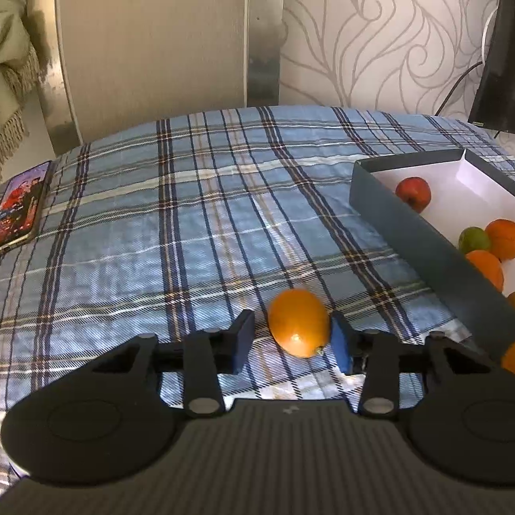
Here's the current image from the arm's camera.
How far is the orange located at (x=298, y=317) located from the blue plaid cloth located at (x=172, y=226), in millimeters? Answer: 136
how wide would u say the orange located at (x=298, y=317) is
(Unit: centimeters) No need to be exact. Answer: 4
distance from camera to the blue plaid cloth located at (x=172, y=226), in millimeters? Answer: 224
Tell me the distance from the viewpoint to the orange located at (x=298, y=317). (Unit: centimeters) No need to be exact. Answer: 15
